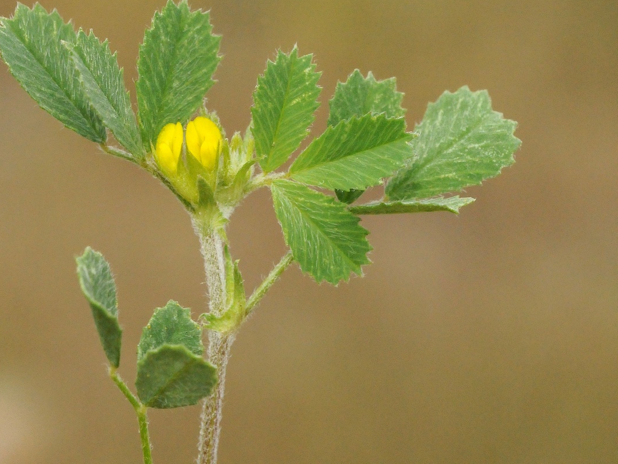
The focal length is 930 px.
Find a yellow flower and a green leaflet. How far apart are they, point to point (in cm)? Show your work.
Yellow flower: pixel (169, 147), depth ≈ 6.6 cm
Green leaflet: pixel (174, 67), depth ≈ 6.9 cm
Gap in the image plane ≈ 0.6 cm
Depth gap = 6.9 - 6.6 = 0.3 cm
Straight-line distance = √(gap in the image plane² + depth gap²) = √(0.6² + 0.3²) = 0.7 cm
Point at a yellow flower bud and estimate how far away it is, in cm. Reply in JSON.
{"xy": [203, 141], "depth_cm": 6.5}
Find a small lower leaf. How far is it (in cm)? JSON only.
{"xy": [413, 205], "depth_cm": 6.8}
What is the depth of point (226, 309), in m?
0.066
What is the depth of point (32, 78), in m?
0.067
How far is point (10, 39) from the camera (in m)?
0.068
